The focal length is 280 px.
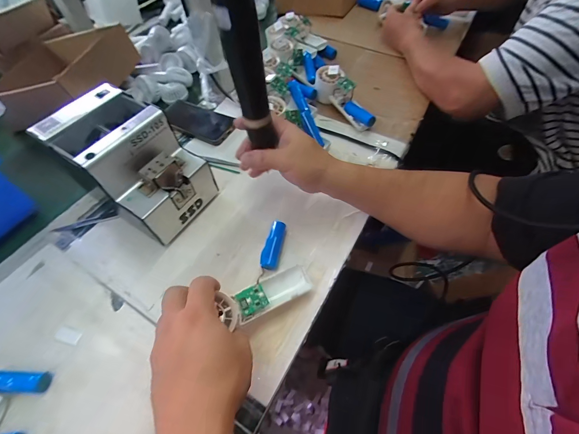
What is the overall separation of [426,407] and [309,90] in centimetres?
54.6

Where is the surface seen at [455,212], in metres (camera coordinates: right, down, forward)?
(0.200, -0.005, 0.334)

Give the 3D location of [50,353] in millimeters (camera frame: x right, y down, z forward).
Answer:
(-295, 168, 342)

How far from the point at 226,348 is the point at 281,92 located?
0.480 m

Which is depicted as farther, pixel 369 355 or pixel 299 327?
pixel 369 355

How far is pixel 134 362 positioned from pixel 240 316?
0.145 meters

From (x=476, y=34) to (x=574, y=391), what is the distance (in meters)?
0.834

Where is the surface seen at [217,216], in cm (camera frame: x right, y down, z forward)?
(-11.6, 0.0, 44.3)

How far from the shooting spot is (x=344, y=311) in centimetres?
62.2

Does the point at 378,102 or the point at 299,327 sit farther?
the point at 378,102

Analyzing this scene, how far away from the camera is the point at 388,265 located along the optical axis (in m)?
0.880

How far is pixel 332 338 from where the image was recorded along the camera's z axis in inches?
24.66

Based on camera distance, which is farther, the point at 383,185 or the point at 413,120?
the point at 413,120

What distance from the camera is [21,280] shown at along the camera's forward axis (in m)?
0.399

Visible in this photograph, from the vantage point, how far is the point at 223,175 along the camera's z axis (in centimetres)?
49.5

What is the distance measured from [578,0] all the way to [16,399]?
892 mm

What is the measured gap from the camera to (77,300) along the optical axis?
0.380m

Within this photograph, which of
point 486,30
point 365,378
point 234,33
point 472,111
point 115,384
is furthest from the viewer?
point 486,30

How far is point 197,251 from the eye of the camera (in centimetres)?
41.3

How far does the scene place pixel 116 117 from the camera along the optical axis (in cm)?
40.4

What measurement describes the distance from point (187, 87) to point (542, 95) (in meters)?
0.696

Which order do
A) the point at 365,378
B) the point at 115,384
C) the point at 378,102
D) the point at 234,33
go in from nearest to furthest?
1. the point at 234,33
2. the point at 115,384
3. the point at 365,378
4. the point at 378,102

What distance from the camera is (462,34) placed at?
714mm
